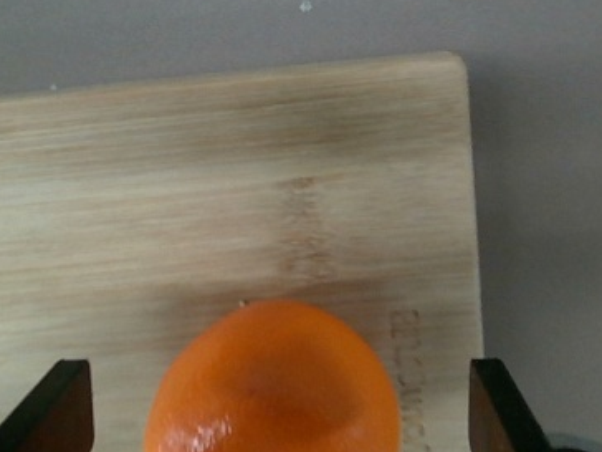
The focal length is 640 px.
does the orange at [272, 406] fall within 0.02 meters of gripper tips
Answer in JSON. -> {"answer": true}
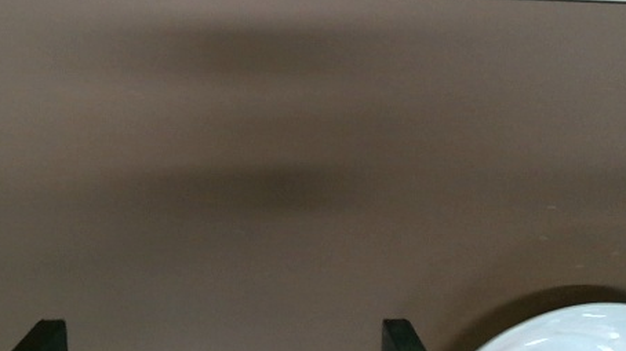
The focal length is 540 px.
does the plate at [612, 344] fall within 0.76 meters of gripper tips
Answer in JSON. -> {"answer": true}
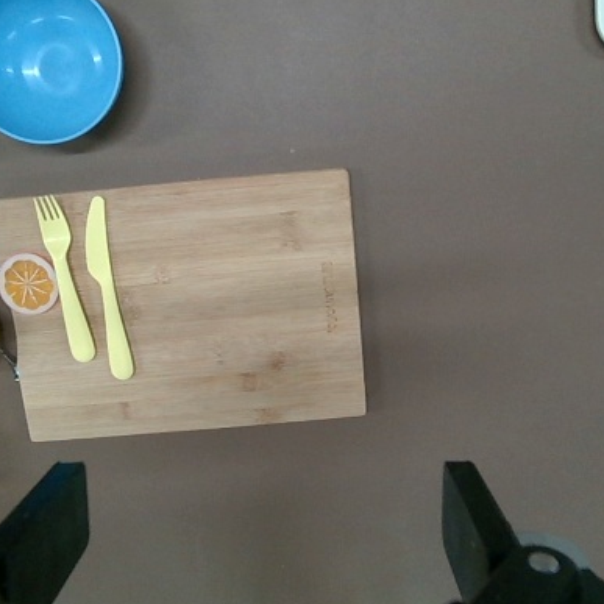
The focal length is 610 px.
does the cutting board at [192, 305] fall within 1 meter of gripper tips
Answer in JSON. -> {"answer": true}
